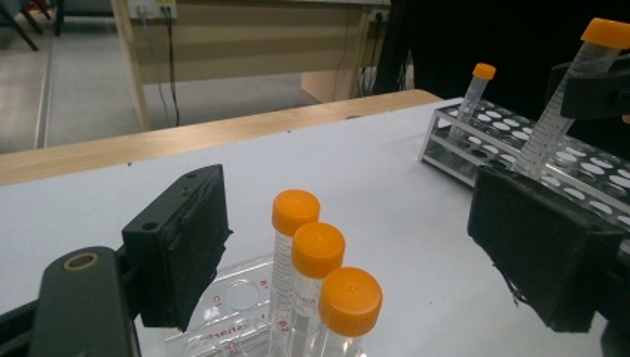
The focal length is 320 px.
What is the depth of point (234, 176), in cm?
35.3
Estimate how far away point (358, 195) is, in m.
0.35
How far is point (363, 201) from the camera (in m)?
0.34
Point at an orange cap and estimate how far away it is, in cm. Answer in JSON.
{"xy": [351, 299], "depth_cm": 10.4}
